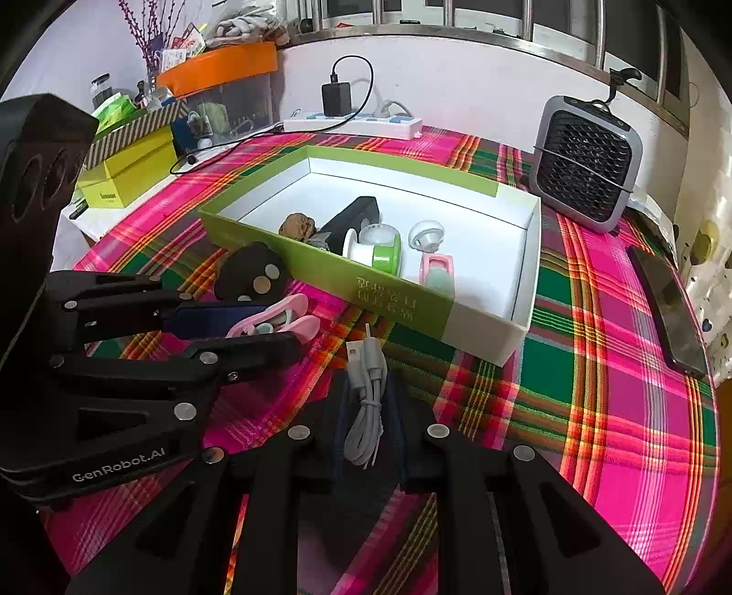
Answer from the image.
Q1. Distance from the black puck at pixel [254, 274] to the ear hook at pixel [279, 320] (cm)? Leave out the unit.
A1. 3.8

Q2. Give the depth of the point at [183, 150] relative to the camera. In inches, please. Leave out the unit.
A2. 18.0

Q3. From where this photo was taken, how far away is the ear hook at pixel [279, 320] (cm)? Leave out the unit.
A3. 13.9

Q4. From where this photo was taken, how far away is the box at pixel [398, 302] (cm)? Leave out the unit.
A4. 14.2

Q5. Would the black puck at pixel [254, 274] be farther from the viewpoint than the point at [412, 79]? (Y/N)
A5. N

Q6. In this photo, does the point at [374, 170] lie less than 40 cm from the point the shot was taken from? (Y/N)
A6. Y

